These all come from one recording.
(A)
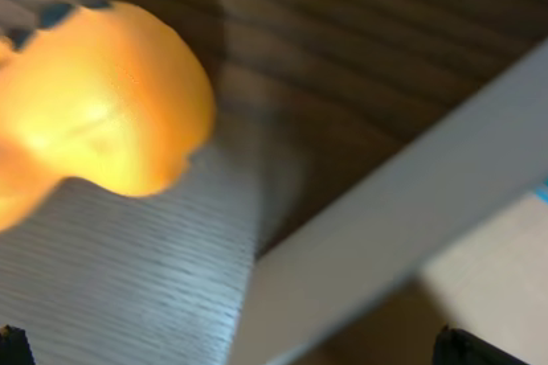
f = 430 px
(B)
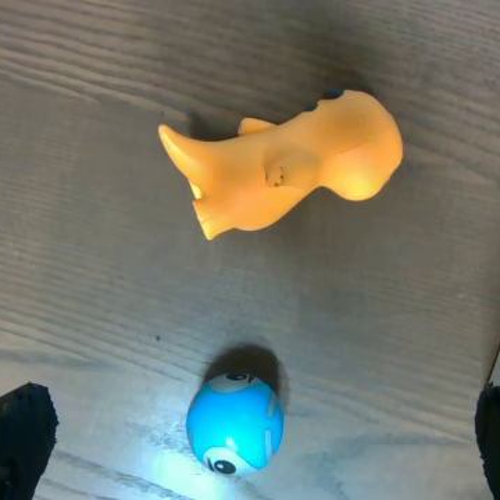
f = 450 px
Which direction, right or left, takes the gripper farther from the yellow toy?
left

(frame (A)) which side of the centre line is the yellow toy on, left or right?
left

